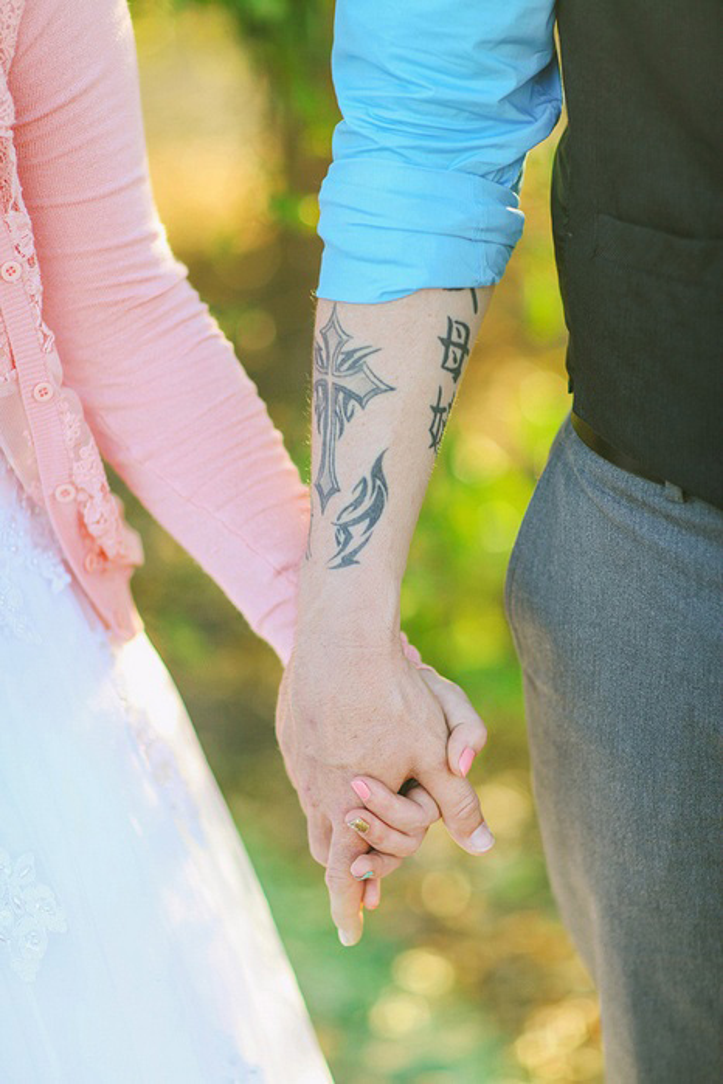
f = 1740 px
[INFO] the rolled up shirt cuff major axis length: 5.0 in
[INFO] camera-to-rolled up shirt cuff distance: 42.7 in
